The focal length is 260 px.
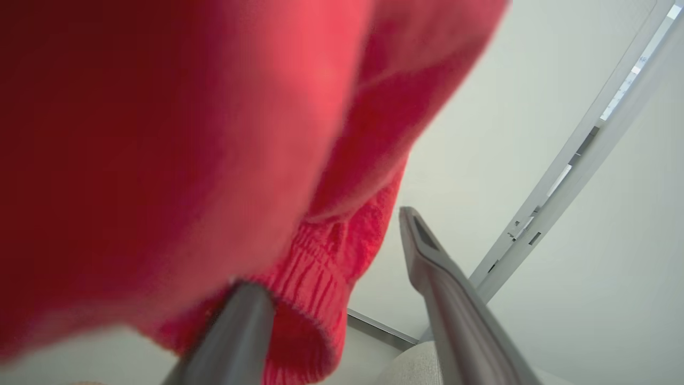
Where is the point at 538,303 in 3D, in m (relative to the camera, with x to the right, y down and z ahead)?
(0.484, 0.276, 0.625)

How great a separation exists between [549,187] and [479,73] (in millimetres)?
287

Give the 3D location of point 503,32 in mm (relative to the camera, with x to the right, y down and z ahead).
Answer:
(306, -301, 481)

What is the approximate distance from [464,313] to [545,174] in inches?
24.83

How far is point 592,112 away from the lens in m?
0.491

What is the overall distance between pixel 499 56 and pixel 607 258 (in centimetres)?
51.0

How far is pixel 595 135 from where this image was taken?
0.503m

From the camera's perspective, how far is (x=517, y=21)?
47.2 centimetres

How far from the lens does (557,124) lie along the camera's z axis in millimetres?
510

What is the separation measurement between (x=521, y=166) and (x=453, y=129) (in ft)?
0.537

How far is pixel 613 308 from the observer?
591 mm

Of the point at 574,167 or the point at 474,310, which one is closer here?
the point at 474,310

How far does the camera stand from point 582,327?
62.1 centimetres

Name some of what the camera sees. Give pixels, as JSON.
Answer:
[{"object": "red cloth", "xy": [161, 134]}]

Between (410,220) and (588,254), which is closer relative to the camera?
(410,220)

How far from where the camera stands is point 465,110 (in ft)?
1.751

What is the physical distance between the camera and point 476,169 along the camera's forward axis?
56.4cm

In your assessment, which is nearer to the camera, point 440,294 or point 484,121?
point 440,294
